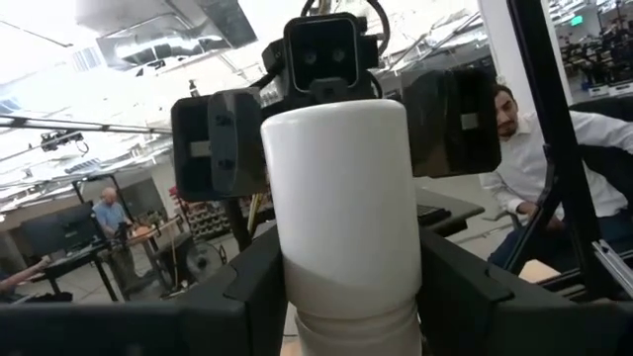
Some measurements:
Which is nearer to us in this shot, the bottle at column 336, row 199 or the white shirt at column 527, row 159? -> the bottle
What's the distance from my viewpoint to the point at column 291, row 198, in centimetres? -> 8.0 centimetres
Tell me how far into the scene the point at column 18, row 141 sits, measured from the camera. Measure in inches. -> 149.9 inches
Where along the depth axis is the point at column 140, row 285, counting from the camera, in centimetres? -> 358.6 centimetres
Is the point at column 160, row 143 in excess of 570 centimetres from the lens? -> no
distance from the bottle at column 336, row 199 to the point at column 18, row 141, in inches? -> 205.6 inches
